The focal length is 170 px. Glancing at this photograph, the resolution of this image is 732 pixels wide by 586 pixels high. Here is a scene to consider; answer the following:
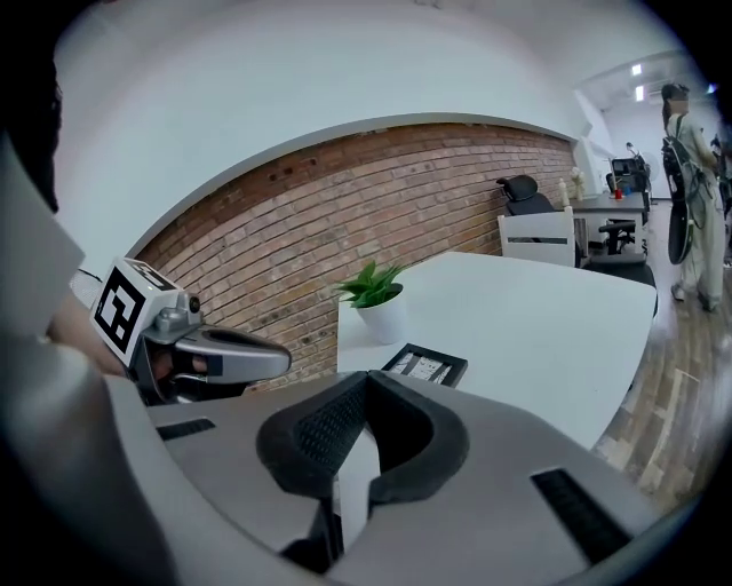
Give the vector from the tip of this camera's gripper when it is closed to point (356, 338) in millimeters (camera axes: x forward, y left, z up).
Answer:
(312, 19, -67)

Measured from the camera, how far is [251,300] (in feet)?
2.414

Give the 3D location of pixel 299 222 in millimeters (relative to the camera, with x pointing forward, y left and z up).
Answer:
(711, 299, 296)

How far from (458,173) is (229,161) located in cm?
109.5

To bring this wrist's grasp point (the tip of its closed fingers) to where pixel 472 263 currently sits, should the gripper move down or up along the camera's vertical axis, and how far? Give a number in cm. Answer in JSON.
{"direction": "up", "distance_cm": 14.6}

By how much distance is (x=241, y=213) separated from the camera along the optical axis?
649mm

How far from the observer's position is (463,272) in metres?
0.529

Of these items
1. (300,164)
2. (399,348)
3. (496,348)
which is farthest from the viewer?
(300,164)

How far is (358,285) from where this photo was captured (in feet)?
1.055

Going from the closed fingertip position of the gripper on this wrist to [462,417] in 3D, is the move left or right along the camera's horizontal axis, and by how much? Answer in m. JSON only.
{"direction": "right", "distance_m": 0.042}

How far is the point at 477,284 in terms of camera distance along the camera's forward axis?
0.426 meters

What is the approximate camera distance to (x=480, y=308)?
1.084 feet

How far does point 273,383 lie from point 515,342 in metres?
1.079

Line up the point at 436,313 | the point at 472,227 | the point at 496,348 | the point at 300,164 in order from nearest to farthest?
the point at 496,348, the point at 436,313, the point at 300,164, the point at 472,227

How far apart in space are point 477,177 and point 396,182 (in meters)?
0.533

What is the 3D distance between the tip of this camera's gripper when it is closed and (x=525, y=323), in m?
0.308

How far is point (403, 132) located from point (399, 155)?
0.144 m

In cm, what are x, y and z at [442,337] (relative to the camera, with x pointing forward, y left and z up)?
(30.6, -14.1, -9.0)

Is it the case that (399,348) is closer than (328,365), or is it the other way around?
(399,348)

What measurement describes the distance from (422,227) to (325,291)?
0.570m

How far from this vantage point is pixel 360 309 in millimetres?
320

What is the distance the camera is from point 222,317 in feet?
2.370

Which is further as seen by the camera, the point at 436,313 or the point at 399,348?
the point at 436,313

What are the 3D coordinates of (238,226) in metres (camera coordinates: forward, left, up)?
(0.658, 0.583, 0.288)

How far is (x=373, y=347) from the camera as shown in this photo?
359 mm

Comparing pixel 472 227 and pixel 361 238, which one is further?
pixel 472 227

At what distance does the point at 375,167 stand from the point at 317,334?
854 millimetres
